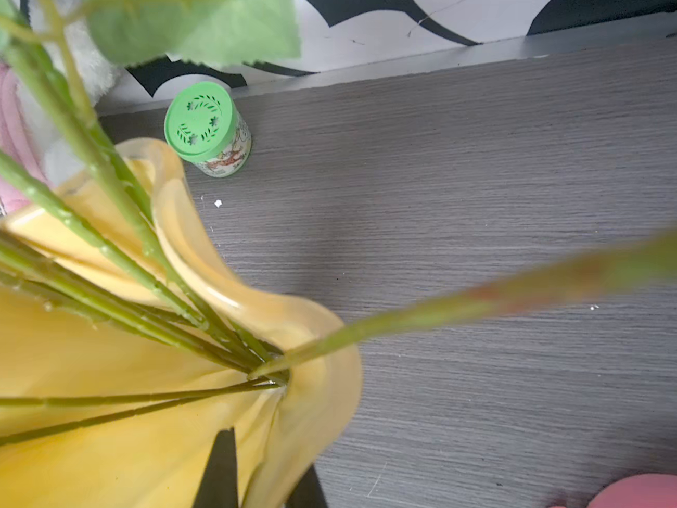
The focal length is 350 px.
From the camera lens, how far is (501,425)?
0.269 m

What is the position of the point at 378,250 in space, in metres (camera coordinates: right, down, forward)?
(0.030, -0.003, 0.306)

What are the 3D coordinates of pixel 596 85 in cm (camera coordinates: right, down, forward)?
(19.6, -12.2, 30.9)

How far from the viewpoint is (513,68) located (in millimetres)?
321

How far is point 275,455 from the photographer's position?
76 mm

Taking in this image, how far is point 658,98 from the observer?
0.986ft

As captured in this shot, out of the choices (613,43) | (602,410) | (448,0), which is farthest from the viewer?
(613,43)

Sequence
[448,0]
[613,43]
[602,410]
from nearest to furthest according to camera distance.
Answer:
1. [602,410]
2. [448,0]
3. [613,43]

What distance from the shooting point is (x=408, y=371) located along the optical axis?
0.284m

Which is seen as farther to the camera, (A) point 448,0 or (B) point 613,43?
(B) point 613,43

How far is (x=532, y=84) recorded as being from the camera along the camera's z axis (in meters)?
0.316

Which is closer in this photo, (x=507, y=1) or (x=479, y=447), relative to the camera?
(x=479, y=447)

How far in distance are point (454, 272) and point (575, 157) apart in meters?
0.121

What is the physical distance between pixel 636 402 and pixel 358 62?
32.1cm

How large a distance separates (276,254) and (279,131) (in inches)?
4.57

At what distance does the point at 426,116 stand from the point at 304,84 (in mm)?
123

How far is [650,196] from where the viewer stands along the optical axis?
0.943ft

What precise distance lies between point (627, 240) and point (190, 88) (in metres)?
0.362

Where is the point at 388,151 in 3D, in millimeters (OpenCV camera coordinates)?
(42, -85, 322)

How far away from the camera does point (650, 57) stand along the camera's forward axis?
0.307 meters

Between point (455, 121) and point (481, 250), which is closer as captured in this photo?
point (481, 250)

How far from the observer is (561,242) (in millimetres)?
288

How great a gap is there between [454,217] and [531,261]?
0.061 m
